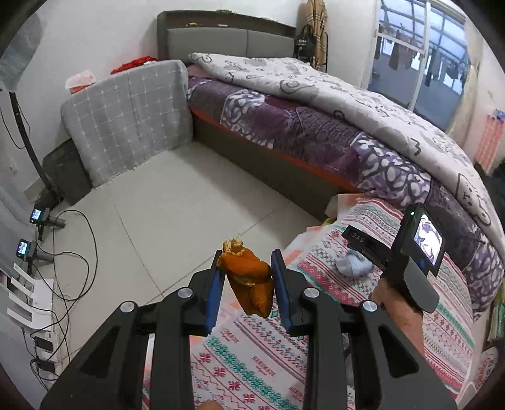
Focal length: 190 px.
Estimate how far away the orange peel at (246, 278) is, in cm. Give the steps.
Physical size ≈ 2.5 cm
Opposite edges: (231, 288), (269, 265)
Size in the image = √((269 − 231)² + (288 − 265)²) = 44 px
Distance = focal length × physical size ÷ size in the image = 190 × 2.5 ÷ 44 = 10.8 cm
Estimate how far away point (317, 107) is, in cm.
59.8
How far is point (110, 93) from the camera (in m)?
0.60
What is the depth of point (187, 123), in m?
0.98
